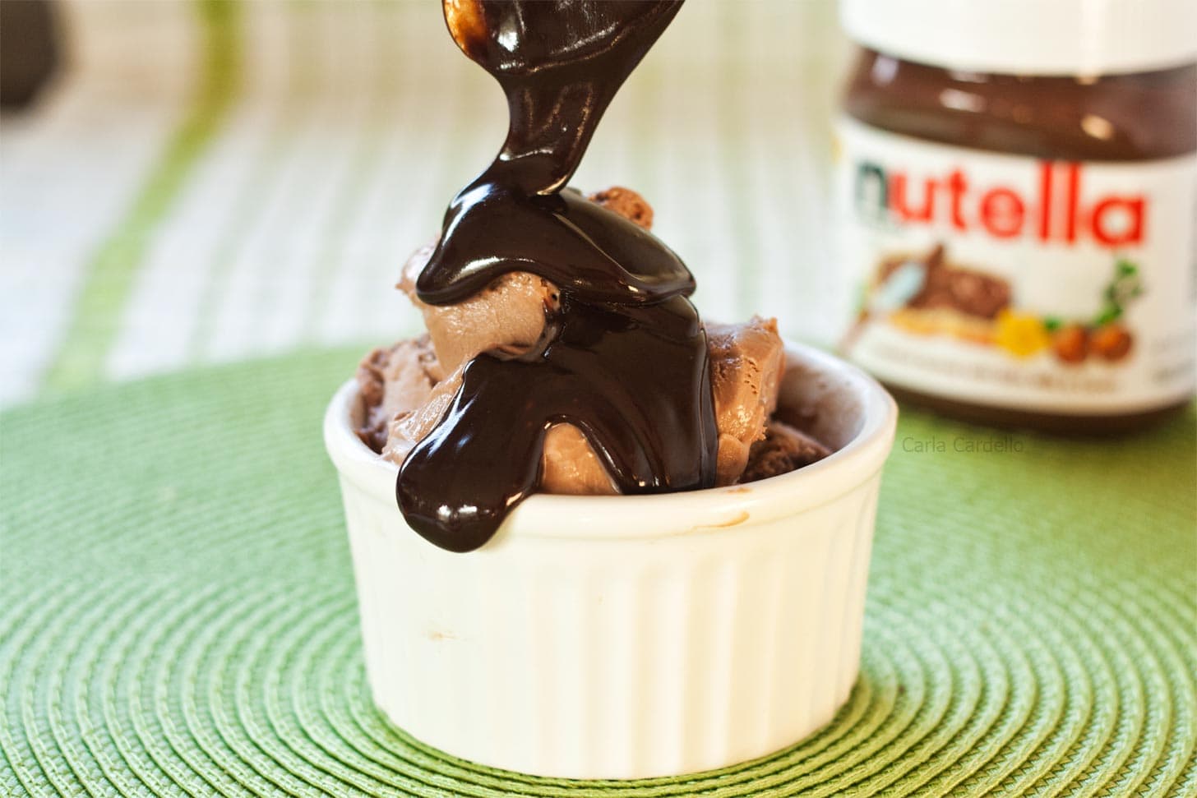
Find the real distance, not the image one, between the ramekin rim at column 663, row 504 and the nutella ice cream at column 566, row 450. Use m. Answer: 0.018 m.
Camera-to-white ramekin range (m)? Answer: 0.362 m.
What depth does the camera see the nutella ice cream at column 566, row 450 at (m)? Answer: 0.356 m.
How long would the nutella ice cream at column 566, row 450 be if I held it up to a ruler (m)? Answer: 0.076 m.
